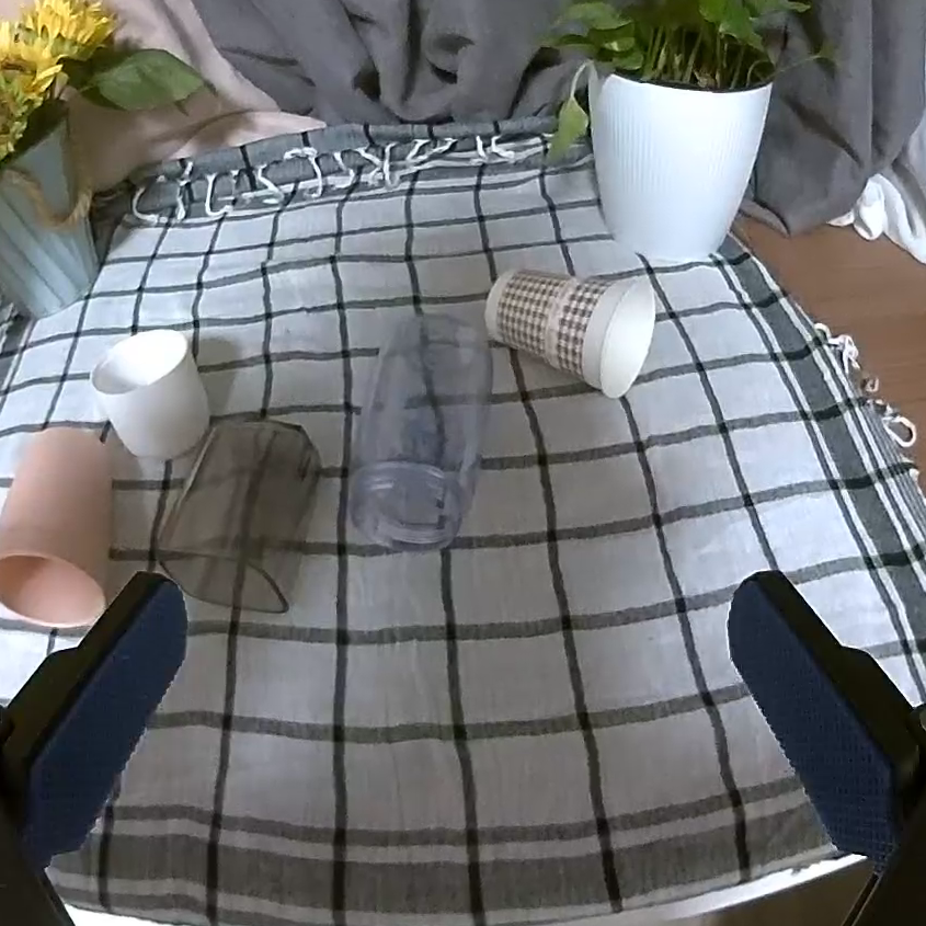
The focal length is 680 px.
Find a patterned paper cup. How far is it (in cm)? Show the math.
Pixel: (572, 312)
Edge pixels: (566, 376), (573, 278)
Size in pixels = √((573 - 566)² + (376 - 278)²) = 98 px
Real size ≈ 6.1 cm
Depth = focal length · real size / size in pixels = 680 · 6.1 / 98 = 42.3 cm
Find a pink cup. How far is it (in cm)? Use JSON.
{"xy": [52, 521], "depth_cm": 31.6}
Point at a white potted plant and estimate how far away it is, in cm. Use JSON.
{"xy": [682, 159], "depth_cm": 44.7}
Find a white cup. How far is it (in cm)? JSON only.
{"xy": [152, 391], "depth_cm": 37.5}
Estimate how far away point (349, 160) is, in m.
0.63
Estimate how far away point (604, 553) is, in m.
0.35
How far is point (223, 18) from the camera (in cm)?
57.6
